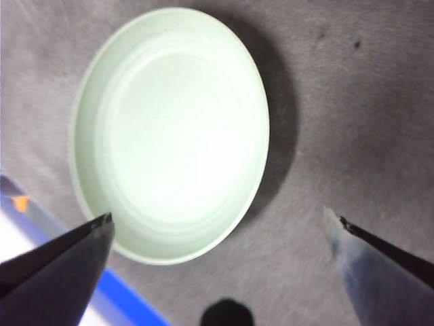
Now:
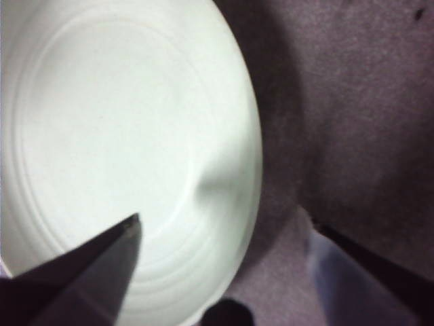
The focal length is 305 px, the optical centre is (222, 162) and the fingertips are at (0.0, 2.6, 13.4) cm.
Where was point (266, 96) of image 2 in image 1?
[273, 96]
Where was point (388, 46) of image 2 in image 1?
[342, 62]
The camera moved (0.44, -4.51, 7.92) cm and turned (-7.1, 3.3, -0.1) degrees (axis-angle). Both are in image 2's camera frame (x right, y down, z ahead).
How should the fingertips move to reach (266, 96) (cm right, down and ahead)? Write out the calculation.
In image 1: (273, 96)
Lens distortion: small
Corrected for the turn = (273, 96) rotated by (7.1, -3.3, 0.1) degrees = (257, 56)
Disparity in y = 56 - 96 = -40 px
Pixels from centre = 56 - 162 = -106 px
Depth = (focal length * move down - pixels from centre * move ahead) / disparity = (305 * (-4.51) - (-106) * 7.92) / (-40) = (-1375.55 - (-839.52)) / (-40) = -536.03 / (-40) = 13.4 cm
Right of the camera = (x - centre x) * depth / focal length = (266 - 222) * 13.4 / 305 = 1.9 cm
Down from the camera = (y - centre y) * depth / focal length = (96 - 162) * 13.4 / 305 = -2.9 cm
Offset = (right, down, depth) - fingertips = (1.9, -2.9, 13.4) - (0.0, 2.6, 13.4) = (1.9, -5.5, 0.0) cm
Between the fingers? no
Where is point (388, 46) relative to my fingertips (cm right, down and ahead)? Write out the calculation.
In image 1: (342, 62)
Lens distortion: small
Corrected for the turn = (342, 62) rotated by (7.1, -3.3, 0.1) degrees = (328, 21)
Disparity in x = 328 - 388 = -60 px
Pixels from centre = 328 - 222 = 106 px
Depth = (focal length * move right - pixels from centre * move ahead) / disparity = (305 * 0.44 - 106 * 7.92) / (-60) = (134.2 - 839.52) / (-60) = -705.32 / (-60) = 11.8 cm
Right of the camera = (x - centre x) * depth / focal length = (388 - 222) * 11.8 / 305 = 6.4 cm
Down from the camera = (y - centre y) * depth / focal length = (46 - 162) * 11.8 / 305 = -4.5 cm
Offset = (right, down, depth) - fingertips = (6.4, -4.5, 11.8) - (0.0, 2.6, 13.4) = (6.4, -7.1, -1.6) cm
Between the fingers? no
